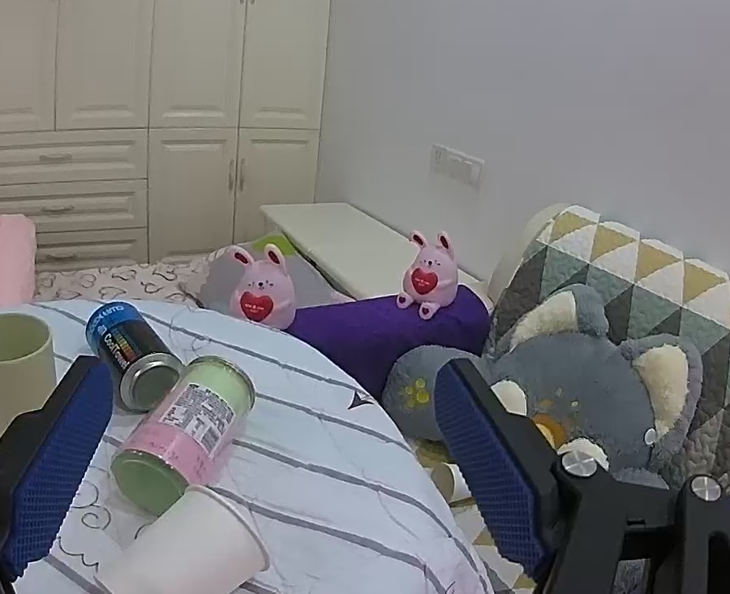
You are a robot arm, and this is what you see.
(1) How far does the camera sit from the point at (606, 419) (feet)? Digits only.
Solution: 2.3
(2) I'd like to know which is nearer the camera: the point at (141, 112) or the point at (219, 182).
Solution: point at (141, 112)
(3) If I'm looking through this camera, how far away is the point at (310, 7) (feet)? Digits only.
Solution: 6.4
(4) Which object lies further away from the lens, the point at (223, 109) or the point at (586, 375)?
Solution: point at (223, 109)
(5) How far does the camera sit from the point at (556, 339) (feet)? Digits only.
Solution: 2.7
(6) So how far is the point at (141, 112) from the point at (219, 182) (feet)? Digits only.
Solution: 1.5
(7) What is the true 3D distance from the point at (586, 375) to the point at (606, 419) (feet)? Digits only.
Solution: 0.3
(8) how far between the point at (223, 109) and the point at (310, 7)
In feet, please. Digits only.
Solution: 2.0
